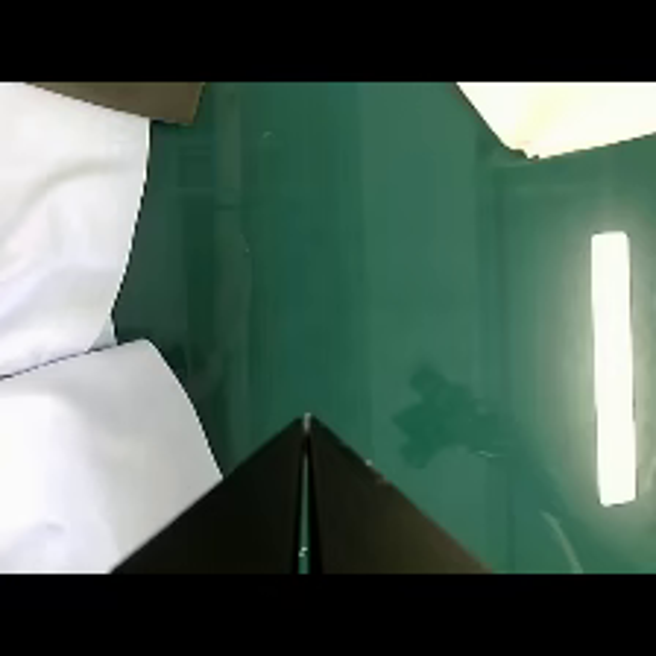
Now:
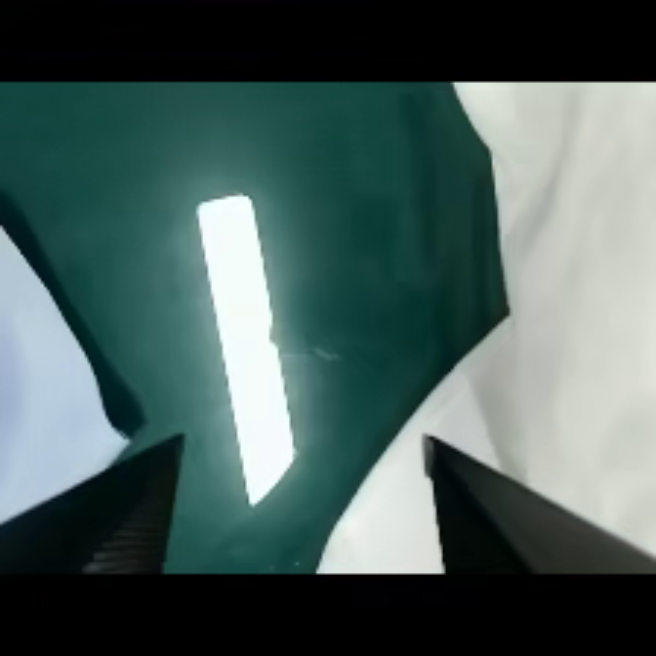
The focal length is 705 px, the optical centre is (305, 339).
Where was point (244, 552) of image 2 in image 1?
out of view
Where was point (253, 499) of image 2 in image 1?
out of view
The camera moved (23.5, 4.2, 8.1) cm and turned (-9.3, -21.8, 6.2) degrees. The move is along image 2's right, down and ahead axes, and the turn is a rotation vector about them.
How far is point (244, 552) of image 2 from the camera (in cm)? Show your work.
Same point in image 1: out of view, so can't triangulate
Estimated depth ≈ 36.1 cm
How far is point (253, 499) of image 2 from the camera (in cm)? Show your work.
Same point in image 1: out of view, so can't triangulate
Estimated depth ≈ 35.7 cm
